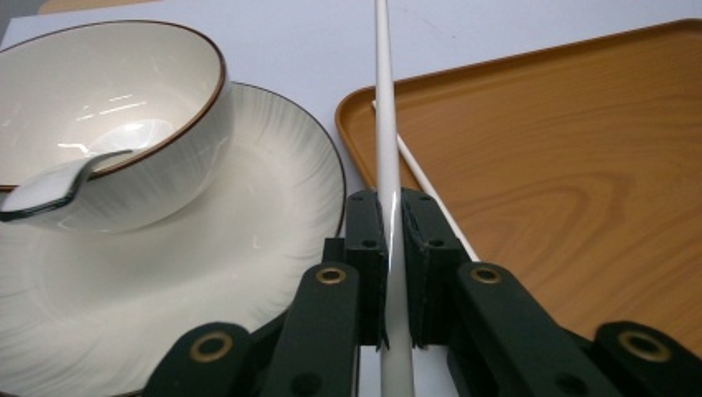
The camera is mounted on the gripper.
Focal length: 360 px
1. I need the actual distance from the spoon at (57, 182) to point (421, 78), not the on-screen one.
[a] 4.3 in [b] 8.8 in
[b]
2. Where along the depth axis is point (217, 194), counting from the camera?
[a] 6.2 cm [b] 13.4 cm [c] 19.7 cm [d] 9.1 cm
[c]
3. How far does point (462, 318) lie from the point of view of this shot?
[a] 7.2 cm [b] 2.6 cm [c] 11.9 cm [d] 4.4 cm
[a]
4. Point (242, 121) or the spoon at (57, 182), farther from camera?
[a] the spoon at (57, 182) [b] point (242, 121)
[b]
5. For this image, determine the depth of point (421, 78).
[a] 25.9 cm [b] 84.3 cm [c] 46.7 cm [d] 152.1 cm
[a]
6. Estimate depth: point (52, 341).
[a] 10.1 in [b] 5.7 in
[b]
